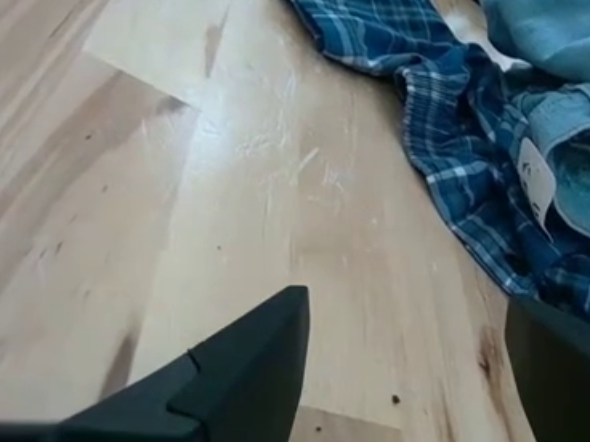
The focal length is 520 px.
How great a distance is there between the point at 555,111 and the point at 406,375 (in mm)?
152

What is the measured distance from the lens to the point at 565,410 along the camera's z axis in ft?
0.255

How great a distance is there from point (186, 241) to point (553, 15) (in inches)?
10.03

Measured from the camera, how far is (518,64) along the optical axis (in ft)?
0.968

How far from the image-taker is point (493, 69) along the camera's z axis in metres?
0.298

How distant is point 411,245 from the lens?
8.85 inches

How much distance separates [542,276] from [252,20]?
19.0cm

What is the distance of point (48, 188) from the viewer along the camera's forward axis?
0.148 metres

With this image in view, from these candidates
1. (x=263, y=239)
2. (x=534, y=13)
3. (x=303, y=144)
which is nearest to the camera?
(x=263, y=239)

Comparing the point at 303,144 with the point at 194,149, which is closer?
the point at 194,149

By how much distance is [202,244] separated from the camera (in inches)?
6.50

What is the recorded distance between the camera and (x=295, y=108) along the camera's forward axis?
0.236m

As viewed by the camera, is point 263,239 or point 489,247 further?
point 489,247

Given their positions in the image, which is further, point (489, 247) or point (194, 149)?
point (489, 247)

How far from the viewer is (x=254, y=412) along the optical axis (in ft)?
0.240

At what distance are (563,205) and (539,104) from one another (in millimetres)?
56

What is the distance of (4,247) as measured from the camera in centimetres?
13.3

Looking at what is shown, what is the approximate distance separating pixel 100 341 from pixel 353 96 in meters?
0.186

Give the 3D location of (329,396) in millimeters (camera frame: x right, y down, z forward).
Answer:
(11, 53, 157)

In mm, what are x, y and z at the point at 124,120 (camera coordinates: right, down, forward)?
(-54, -32, 177)

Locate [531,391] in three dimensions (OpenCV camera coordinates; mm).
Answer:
(44, 32, 93)

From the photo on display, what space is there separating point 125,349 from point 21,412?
2.6 centimetres

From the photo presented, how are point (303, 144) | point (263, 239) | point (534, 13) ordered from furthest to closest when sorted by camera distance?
1. point (534, 13)
2. point (303, 144)
3. point (263, 239)
